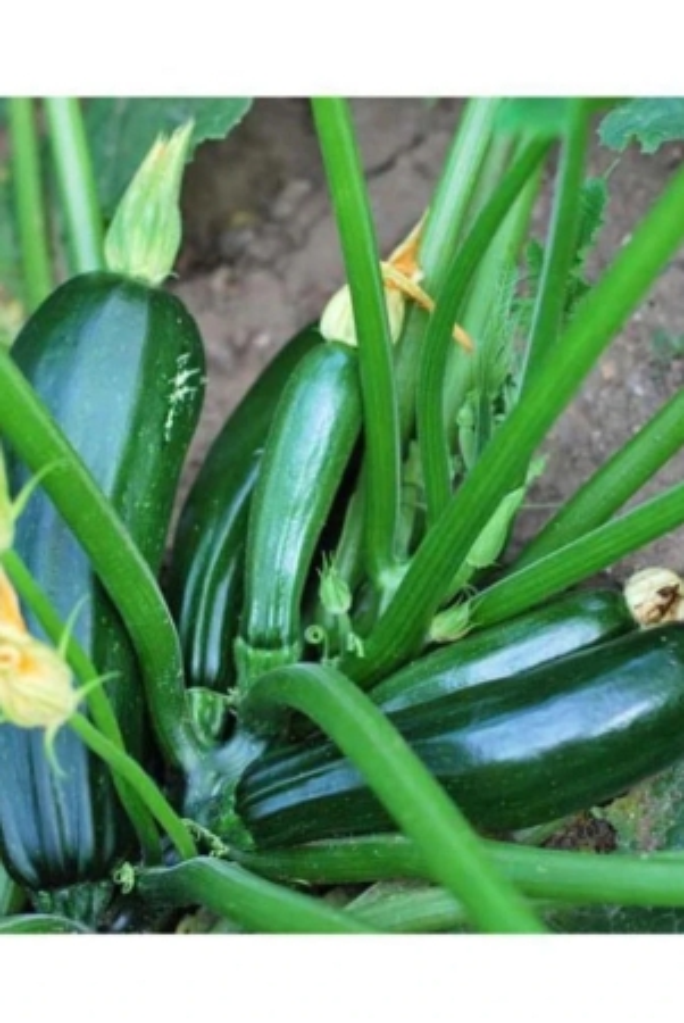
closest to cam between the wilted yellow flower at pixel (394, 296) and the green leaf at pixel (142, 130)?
wilted yellow flower
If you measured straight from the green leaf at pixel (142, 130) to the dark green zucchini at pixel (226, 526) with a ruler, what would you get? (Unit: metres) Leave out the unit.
0.274
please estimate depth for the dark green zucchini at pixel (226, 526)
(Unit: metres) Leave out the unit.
1.114
